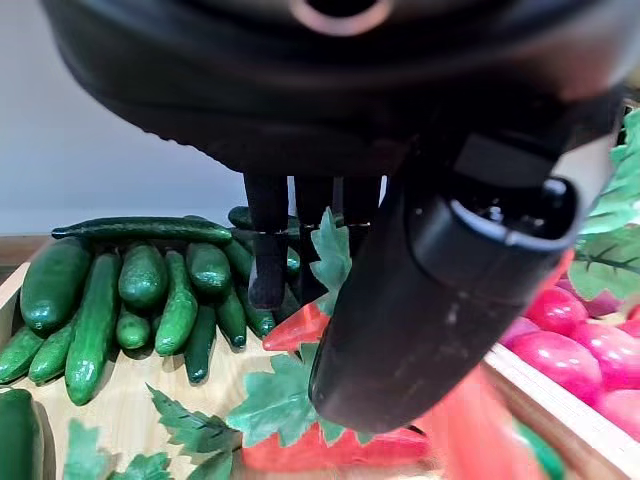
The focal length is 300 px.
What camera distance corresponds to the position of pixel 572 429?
0.637ft

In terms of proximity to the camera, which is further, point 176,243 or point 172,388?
point 176,243

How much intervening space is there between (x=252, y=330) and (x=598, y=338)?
34.3 cm

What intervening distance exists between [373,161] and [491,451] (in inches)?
4.93

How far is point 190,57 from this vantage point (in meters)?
0.043

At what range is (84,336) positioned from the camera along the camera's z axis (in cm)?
27.3

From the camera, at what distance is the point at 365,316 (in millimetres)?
63

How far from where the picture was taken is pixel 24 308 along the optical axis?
278mm

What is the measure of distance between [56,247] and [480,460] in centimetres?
45.3

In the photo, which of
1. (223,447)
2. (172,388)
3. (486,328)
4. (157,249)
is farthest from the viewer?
(157,249)

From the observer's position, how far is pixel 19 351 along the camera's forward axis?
0.851ft

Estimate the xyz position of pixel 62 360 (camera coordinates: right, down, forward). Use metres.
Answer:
(-0.239, 0.095, 0.263)

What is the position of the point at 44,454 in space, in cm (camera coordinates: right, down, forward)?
(-19.4, 13.5, 19.6)

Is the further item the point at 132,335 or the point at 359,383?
the point at 132,335

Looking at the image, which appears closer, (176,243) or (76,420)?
(76,420)

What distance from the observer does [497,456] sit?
121mm

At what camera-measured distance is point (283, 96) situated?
0.160 feet

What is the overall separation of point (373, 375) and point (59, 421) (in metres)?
0.286

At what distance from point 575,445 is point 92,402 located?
1.159 feet

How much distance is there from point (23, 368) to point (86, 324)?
0.055 metres

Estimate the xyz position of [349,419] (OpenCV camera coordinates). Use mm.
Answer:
(4, 44, 80)

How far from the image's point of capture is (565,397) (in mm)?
212

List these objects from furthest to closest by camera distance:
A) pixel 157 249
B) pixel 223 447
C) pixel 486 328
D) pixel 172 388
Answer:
pixel 157 249 > pixel 172 388 > pixel 223 447 > pixel 486 328
